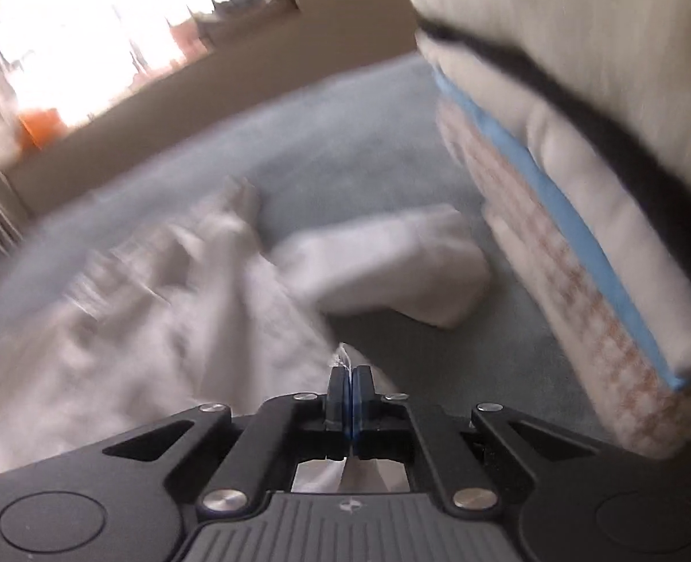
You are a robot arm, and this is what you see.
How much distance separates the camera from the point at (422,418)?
roughly 9.3 centimeters

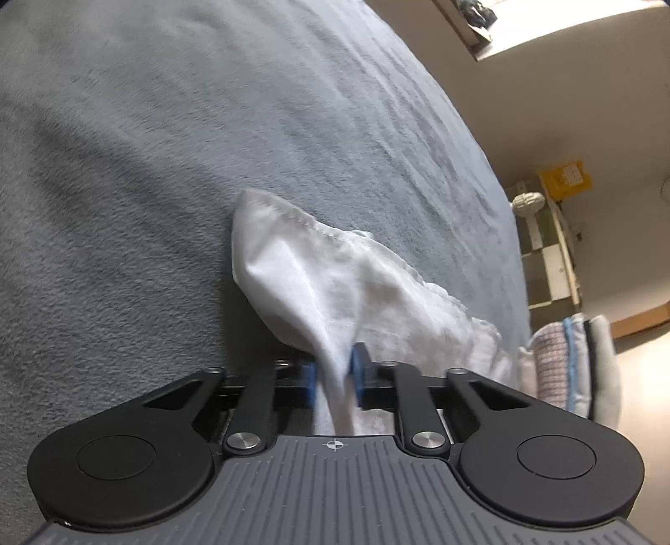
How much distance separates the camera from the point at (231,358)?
roughly 12.8 centimeters

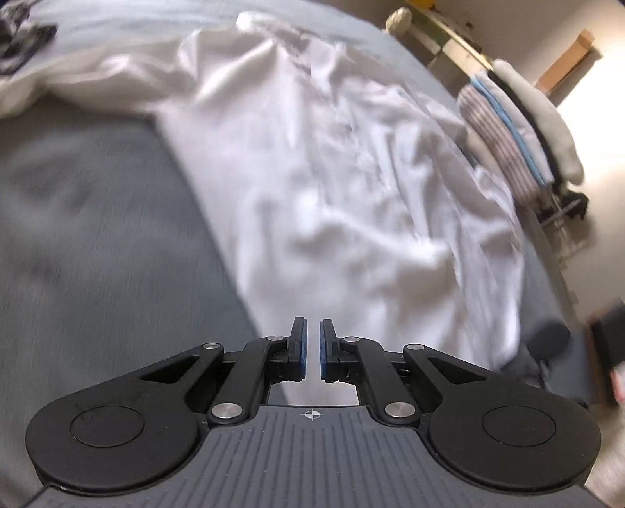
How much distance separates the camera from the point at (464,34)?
roughly 109.8 centimeters

